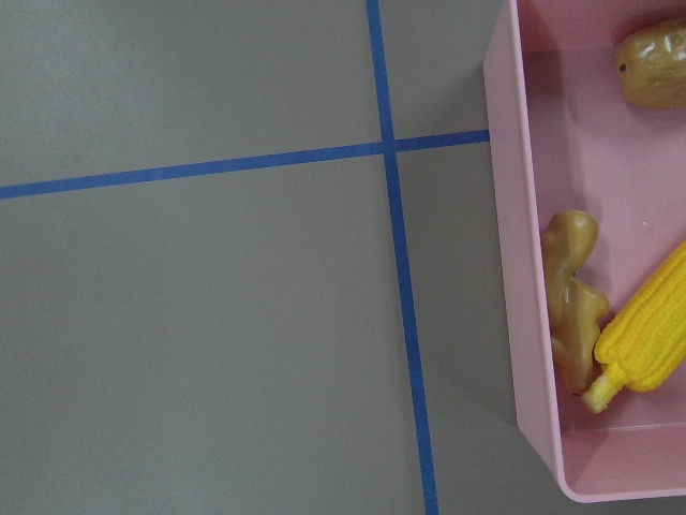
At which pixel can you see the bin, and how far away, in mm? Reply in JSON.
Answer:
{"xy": [516, 269], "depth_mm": 347}

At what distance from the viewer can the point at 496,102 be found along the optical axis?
0.366 m

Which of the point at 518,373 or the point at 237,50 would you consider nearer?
the point at 518,373

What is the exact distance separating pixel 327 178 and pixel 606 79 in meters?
0.237

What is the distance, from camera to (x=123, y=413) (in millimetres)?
395

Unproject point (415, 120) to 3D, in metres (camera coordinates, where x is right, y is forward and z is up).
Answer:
(0.058, 0.405, 0.113)

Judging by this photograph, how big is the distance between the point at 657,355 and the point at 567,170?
15.2 centimetres

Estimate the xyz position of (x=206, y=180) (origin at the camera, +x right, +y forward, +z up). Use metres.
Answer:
(-0.112, 0.407, 0.065)

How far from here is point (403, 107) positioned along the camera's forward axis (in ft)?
1.331

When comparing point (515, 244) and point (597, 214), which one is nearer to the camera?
point (515, 244)

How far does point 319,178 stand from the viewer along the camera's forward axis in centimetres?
40.4

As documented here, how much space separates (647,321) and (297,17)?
0.356 metres

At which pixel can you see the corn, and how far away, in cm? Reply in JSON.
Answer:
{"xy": [650, 337], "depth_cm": 34.4}

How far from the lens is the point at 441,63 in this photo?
1.335ft

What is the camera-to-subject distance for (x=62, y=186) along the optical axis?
1.344ft

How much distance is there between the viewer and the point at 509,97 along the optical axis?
32.5cm

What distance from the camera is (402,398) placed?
390 millimetres

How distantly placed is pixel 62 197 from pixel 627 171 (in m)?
0.456
